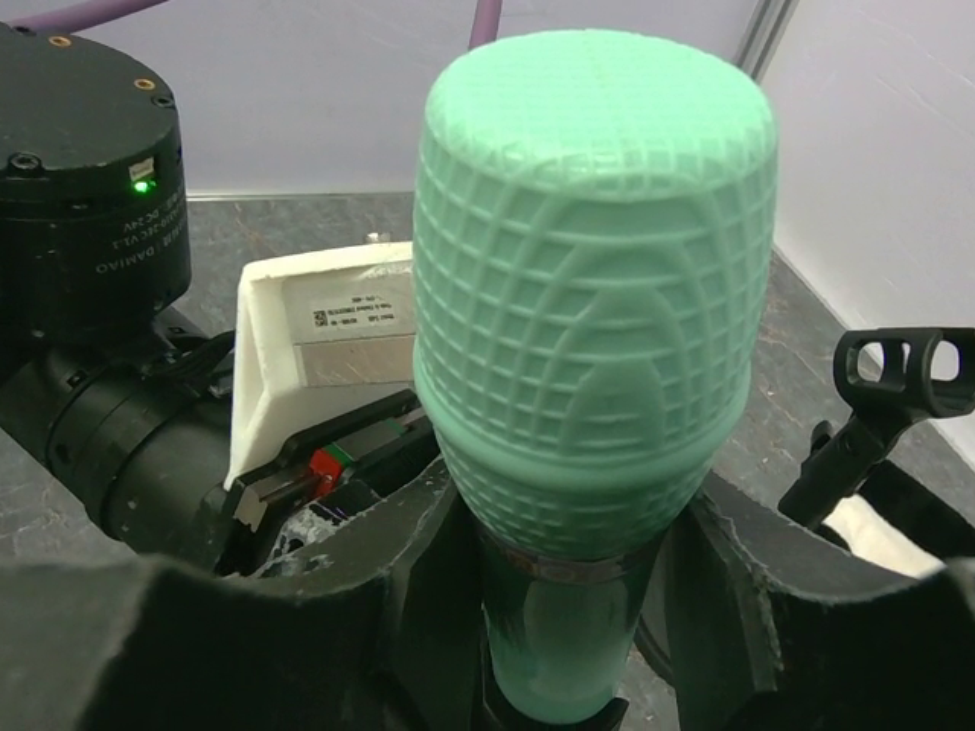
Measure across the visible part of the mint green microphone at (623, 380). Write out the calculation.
True size ~ 4.1 cm
Edge pixels: (415, 361), (747, 392)
Size in pixels = sqrt((747 - 415)**2 + (392 - 361)**2) = 333 px
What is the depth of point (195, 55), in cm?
54.1
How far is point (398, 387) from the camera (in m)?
0.154
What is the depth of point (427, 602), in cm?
7.5
